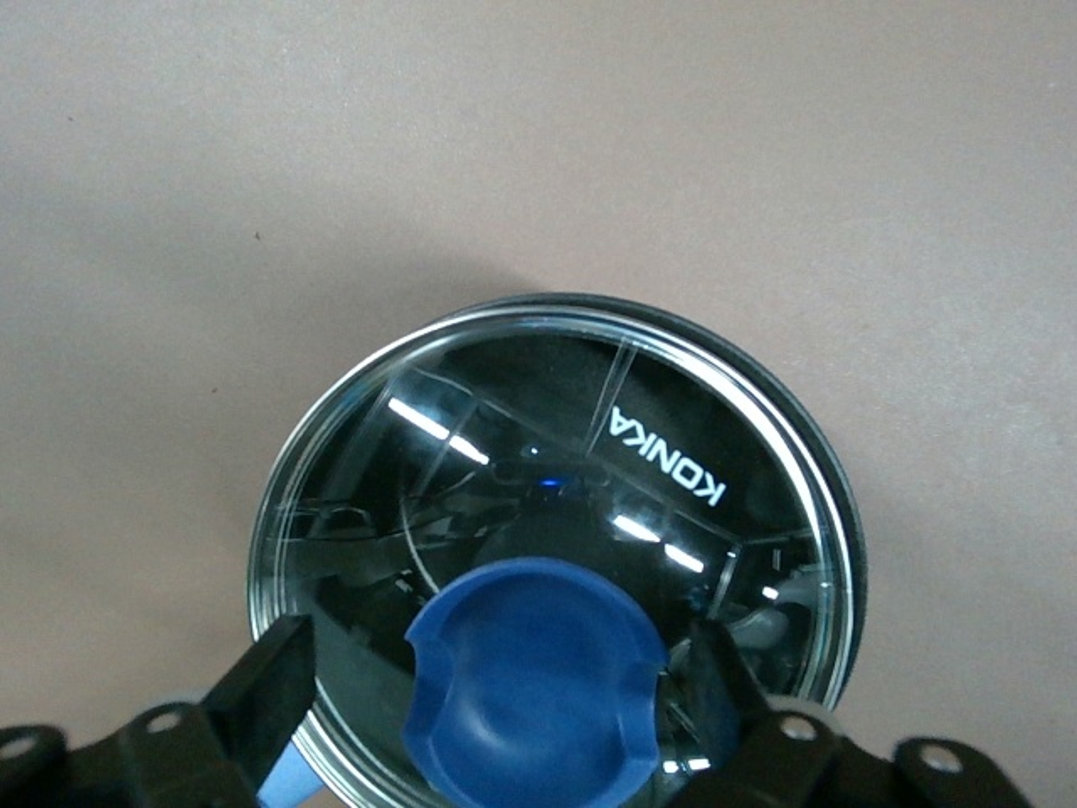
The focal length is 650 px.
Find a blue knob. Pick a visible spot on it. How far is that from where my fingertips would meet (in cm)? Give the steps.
Where the fingertips would meet: pixel (502, 657), depth ≈ 16.4 cm
Blue knob: pixel (539, 682), depth ≈ 14.0 cm
Forward = object depth − fingertip depth = 14.0 − 16.4 = -2.4 cm
Right of the fingertips ≈ 0.9 cm
Down from the fingertips ≈ -0.4 cm
Total distance = √(forward² + right² + down²) = √((-2.4)² + 0.9² + (-0.4)²) = 2.6 cm
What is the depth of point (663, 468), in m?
0.195
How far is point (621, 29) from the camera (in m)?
0.236
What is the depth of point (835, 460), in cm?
17.1
